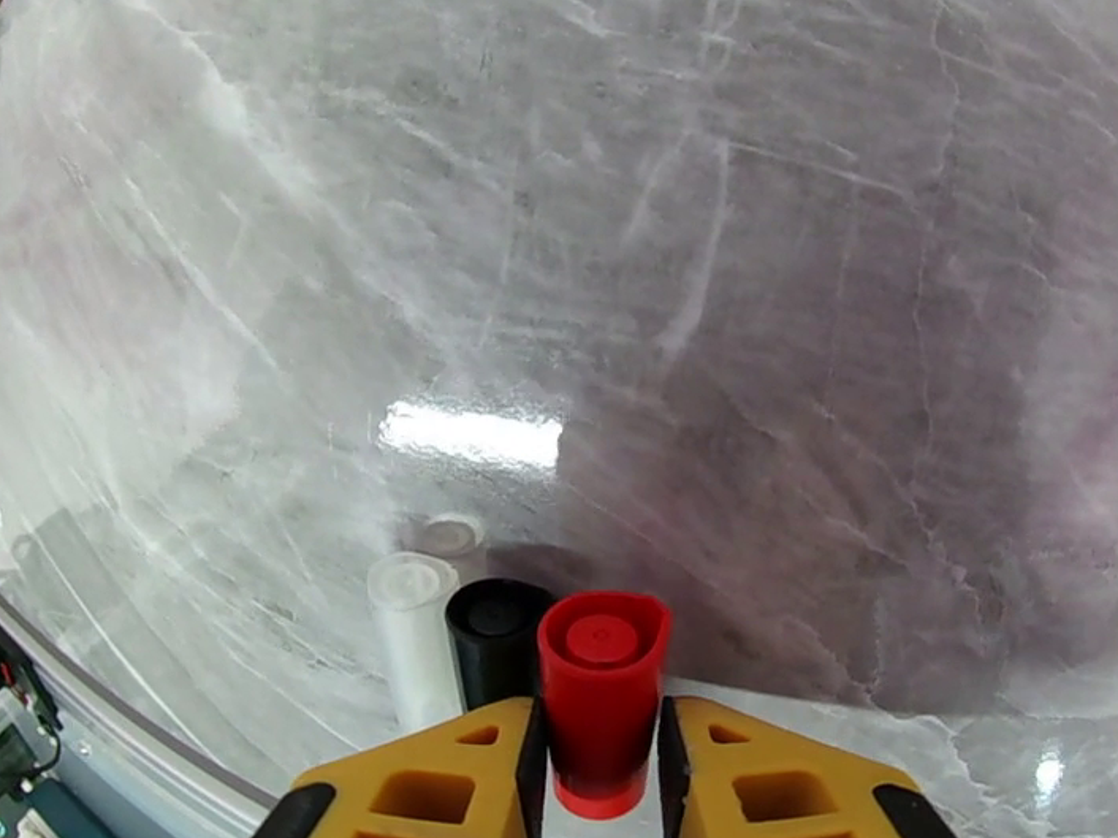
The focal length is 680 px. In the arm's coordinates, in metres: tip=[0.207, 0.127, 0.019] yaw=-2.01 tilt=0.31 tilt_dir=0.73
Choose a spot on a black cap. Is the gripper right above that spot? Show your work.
Black cap: at (496, 637)
Spot straight below the gripper: (614, 721)
Gap right in the picture ≈ -0.018 m
Gap up in the picture ≈ 0.013 m
Picture right, in the arm's axes = (cos(yaw), sin(yaw)) = (cos(-2.01), sin(-2.01)) = (-0.425, -0.905)
Picture up, in the arm's axes = (-sin(yaw), cos(yaw)) = (0.905, -0.425)
Move = gap right × picture right + gap up × picture up = -0.018 × (-0.425, -0.905) + 0.013 × (0.905, -0.425) = (0.019, 0.011) m
New position = tip + move = (0.207, 0.127) + (0.019, 0.011) = (0.226, 0.138) m
Length of the move = √(0.019² + 0.011²) = 0.022 m
Lined up (within 0.02 m)? 0.022 ≥ 0.02, so no
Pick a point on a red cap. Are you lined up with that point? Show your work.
Red cap: at (602, 675)
Spot straight below the gripper: (614, 721)
Gap right in the picture ≈ 0.001 m
Gap up in the picture ≈ 0.017 m
Picture right, in the arm's axes = (cos(yaw), sin(yaw)) = (cos(-2.01), sin(-2.01)) = (-0.425, -0.905)
Picture up, in the arm's axes = (-sin(yaw), cos(yaw)) = (0.905, -0.425)
Move = gap right × picture right + gap up × picture up = 0.001 × (-0.425, -0.905) + 0.017 × (0.905, -0.425) = (0.015, -0.008) m
New position = tip + move = (0.207, 0.127) + (0.015, -0.008) = (0.222, 0.119) m
Length of the move = √(0.015² + (-0.008)²) = 0.017 m
Lined up (within 0.02 m)? 0.017 < 0.02, so yes
